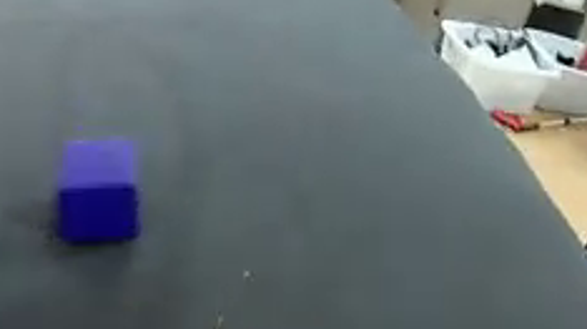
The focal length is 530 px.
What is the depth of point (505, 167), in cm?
28.7
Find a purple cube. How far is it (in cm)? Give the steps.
Location: (101, 167)
Edge pixels: (99, 139), (99, 242)
Size in pixels = 242 − 139 = 103 px
Actual size ≈ 4.2 cm
Depth = focal length × actual size ÷ size in pixels = 530 × 4.2 ÷ 103 = 21.6 cm
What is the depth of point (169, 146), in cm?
25.8
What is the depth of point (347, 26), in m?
0.38
